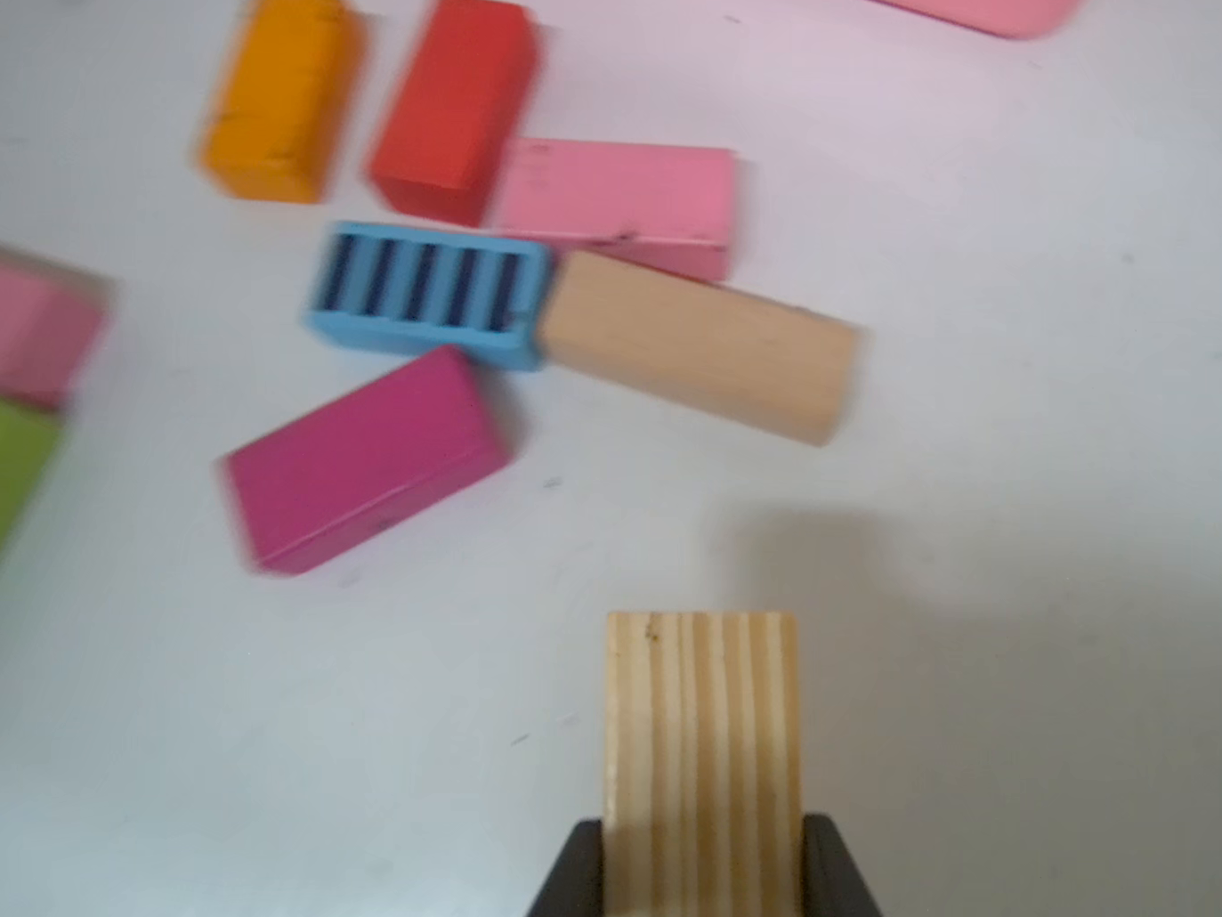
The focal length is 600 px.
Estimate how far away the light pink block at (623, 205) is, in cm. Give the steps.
True size ≈ 6.1 cm
Endpoints: (501, 194), (734, 216)
Apparent size = √((734 − 501)² + (216 − 194)²) = 234 px
Depth = focal length × true size ÷ apparent size = 600 × 6.1 ÷ 234 = 15.6 cm
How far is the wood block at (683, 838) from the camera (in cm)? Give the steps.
True size ≈ 2.7 cm
Endpoints: (603, 838), (800, 838)
Apparent size = 800 − 603 = 197 px
Depth = focal length × true size ÷ apparent size = 600 × 2.7 ÷ 197 = 8.2 cm
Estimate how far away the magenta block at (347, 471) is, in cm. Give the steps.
True size ≈ 5.9 cm
Endpoints: (242, 525), (482, 403)
Apparent size = √((482 − 242)² + (525 − 403)²) = 269 px
Depth = focal length × true size ÷ apparent size = 600 × 5.9 ÷ 269 = 13.2 cm
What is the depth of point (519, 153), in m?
0.16
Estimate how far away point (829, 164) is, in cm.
17.1
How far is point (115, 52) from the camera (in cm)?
18.6
